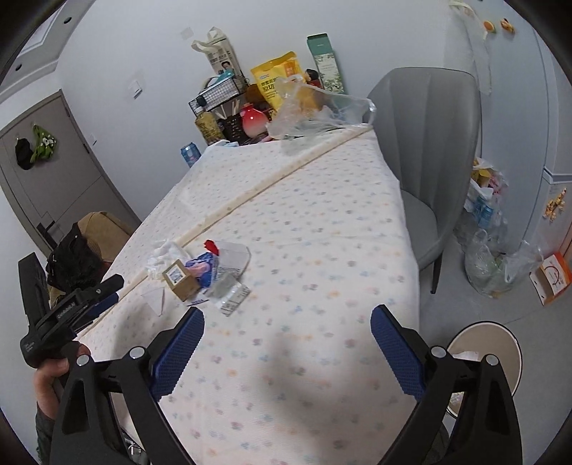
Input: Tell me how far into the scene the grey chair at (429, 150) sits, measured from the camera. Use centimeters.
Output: 52.6
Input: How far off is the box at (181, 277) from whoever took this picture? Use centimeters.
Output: 23.9
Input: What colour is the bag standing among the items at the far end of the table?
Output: Yellow
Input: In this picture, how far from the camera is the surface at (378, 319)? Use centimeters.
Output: 10.4
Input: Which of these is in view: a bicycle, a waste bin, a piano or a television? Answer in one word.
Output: Bin
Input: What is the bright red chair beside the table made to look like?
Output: The chair is grey, not red.
